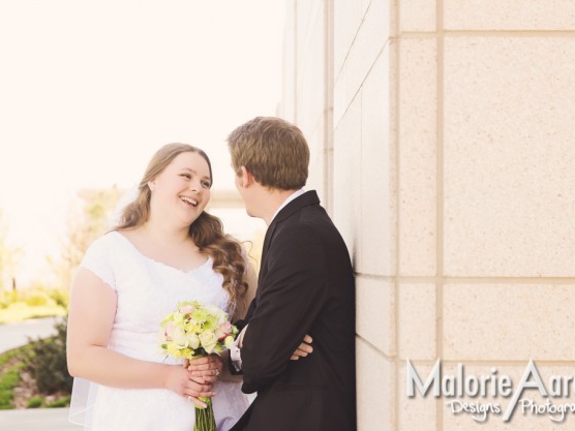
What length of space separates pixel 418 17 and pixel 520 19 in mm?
318

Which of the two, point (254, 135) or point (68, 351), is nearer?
point (254, 135)

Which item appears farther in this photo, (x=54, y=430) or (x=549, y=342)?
(x=54, y=430)

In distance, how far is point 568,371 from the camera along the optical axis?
230 cm

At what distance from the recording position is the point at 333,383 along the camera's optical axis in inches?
117

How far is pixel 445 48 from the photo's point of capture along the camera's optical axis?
92.4 inches

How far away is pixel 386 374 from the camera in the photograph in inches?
95.1

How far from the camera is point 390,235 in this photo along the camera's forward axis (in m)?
2.37

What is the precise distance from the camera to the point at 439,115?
7.68ft

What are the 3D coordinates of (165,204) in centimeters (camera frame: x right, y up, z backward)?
(-63, 6, -392)

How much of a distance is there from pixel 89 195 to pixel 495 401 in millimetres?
29828

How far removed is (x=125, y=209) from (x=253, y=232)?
99.4 ft

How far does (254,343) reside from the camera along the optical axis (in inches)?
108

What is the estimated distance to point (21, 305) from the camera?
2757 cm

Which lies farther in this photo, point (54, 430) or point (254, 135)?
point (54, 430)

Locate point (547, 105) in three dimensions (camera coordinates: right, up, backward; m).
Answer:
(0.80, 0.34, -2.33)

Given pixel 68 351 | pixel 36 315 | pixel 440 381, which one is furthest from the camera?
pixel 36 315

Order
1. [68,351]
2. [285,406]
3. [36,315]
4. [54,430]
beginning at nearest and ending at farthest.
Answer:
[285,406] → [68,351] → [54,430] → [36,315]

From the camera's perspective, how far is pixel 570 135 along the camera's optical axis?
233 cm

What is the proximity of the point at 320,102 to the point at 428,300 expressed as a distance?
3980 millimetres

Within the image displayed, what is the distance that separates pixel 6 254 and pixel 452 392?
3080cm

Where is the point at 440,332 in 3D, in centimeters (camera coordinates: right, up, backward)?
(47, -36, -232)

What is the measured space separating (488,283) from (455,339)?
0.20 meters
